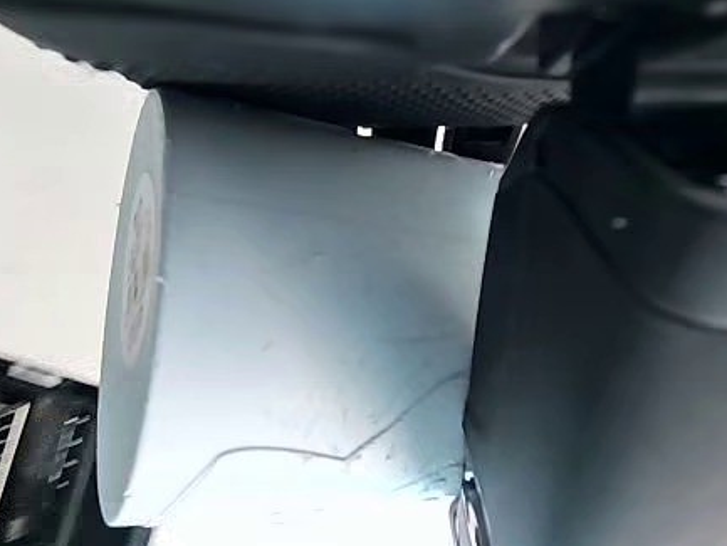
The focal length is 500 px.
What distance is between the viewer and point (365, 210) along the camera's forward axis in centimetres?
7.5

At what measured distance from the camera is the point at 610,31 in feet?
0.157

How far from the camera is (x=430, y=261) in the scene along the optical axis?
0.252ft

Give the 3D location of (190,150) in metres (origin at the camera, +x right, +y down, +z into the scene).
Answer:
(-0.024, -0.017, 0.068)

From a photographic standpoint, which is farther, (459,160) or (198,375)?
(459,160)

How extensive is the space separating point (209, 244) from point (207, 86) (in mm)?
24

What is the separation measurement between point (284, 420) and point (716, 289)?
5.1 cm

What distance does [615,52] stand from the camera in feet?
0.157

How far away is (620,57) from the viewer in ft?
0.155

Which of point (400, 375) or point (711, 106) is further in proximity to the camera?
point (400, 375)

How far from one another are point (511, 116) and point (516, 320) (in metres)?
0.031

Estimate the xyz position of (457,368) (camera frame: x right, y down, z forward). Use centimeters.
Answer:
(1.4, 1.5, 7.7)

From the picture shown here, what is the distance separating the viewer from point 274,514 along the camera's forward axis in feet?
0.235

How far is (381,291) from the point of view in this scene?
0.073 meters

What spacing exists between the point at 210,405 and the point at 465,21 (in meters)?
0.053

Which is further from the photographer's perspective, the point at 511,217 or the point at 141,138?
the point at 141,138

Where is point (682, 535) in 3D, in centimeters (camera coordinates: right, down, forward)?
(3.4, 2.8, 5.3)

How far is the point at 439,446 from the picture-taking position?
7.6 cm

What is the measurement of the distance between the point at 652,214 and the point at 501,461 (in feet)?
0.125

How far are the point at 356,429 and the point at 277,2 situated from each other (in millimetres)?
54

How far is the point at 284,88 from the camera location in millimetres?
69
